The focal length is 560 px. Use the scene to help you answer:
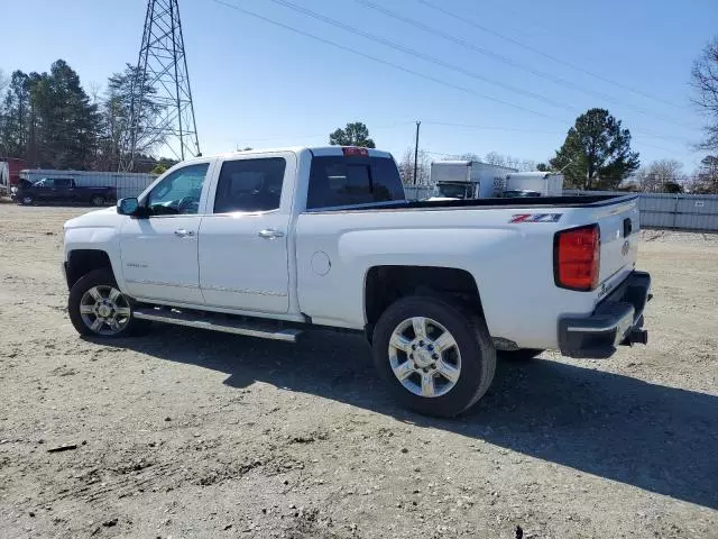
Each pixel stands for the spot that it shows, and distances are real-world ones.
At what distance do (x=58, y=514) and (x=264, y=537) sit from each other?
44.0 inches

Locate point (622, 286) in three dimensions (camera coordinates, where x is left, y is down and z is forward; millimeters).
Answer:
(-2079, 137, 4434)

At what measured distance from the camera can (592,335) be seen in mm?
3533

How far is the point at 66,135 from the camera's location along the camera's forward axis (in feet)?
225

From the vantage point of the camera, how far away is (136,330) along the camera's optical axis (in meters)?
6.20

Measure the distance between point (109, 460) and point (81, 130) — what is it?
7583 cm

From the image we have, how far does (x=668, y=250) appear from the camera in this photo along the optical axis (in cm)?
1802

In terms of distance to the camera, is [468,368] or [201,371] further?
[201,371]

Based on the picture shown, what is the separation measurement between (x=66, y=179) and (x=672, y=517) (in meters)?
41.0

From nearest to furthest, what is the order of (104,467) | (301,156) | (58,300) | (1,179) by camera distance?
(104,467), (301,156), (58,300), (1,179)

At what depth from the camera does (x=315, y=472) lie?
3.38 meters

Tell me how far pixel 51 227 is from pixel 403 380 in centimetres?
2082

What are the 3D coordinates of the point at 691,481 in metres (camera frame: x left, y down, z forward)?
(-1.96, 1.25, 3.30)

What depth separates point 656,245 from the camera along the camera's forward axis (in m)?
20.3

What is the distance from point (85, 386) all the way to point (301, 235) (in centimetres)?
224

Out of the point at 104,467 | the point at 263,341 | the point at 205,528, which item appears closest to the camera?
the point at 205,528

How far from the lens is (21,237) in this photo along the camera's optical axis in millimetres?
17375

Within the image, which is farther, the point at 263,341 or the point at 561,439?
the point at 263,341

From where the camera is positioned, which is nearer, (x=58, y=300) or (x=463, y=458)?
(x=463, y=458)

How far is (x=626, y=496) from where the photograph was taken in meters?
3.13

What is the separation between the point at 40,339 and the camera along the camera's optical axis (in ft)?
20.1

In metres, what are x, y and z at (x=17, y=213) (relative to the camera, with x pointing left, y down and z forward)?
(17.18, -2.79, 28.22)

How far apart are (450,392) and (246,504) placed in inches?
65.1
